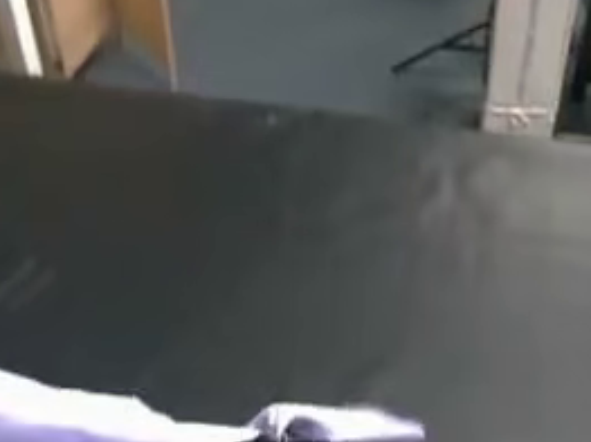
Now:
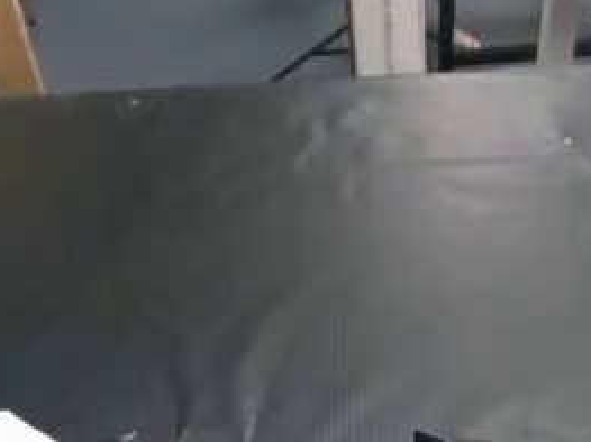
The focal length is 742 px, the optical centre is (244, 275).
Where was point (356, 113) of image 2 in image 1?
[487, 172]
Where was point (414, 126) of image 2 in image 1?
[542, 197]
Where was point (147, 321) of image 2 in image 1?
[261, 352]
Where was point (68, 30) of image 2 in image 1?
out of view
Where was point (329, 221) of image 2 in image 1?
[443, 283]
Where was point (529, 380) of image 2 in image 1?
out of view
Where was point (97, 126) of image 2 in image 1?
[236, 138]
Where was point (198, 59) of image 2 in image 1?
[327, 32]
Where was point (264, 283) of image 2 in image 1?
[373, 337]
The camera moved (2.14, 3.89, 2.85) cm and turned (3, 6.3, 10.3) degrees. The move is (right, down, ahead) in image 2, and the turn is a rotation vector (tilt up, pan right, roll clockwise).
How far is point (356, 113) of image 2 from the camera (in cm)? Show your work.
Same point in image 1: (487, 172)
Lens distortion: small
Without the rotation = (487, 172) rotated by (-3, -6.3, -10.3) degrees = (381, 180)
Disparity in y = 180 − 113 = 67 px
Pixels from centre = 180 − 275 = -95 px
Depth = (focal length × move down − pixels from centre × move ahead) ÷ disparity = (742 × 3.89 − (-95) × 2.85) ÷ 67 = (2886.38 − (-270.75)) ÷ 67 = 3157.13 ÷ 67 = 47.1 cm
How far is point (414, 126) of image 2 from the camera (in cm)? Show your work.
Same point in image 1: (542, 197)
Lens distortion: small
Without the rotation = (542, 197) rotated by (-3, -6.3, -10.3) degrees = (436, 195)
Disparity in y = 195 − 126 = 69 px
Pixels from centre = 195 − 275 = -80 px
Depth = (focal length × move down − pixels from centre × move ahead) ÷ disparity = (742 × 3.89 − (-80) × 2.85) ÷ 69 = (2886.38 − (-228)) ÷ 69 = 3114.38 ÷ 69 = 45.1 cm
